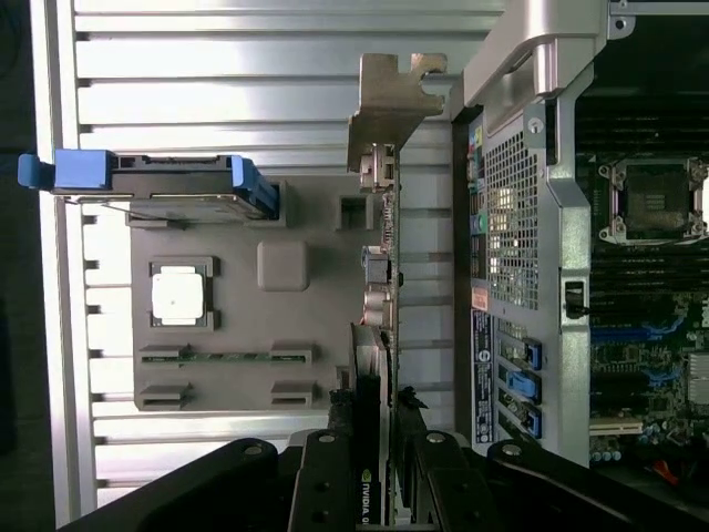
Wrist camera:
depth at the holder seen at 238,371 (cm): 38.6
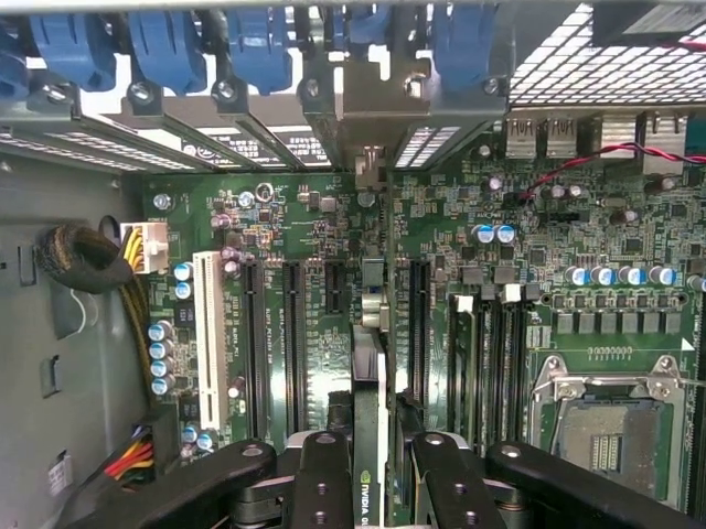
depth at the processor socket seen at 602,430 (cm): 21.7
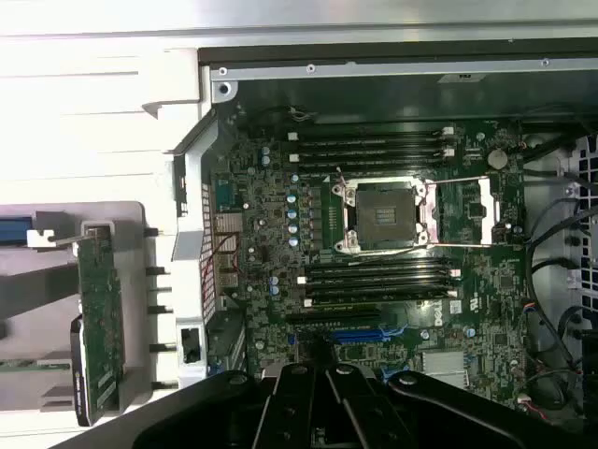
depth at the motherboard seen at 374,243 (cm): 36.0
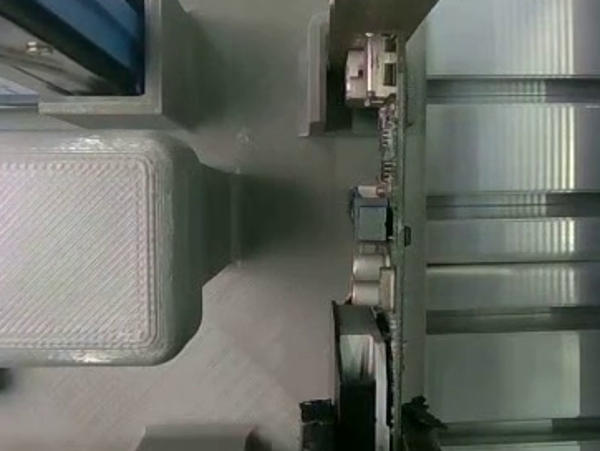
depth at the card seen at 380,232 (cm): 14.8
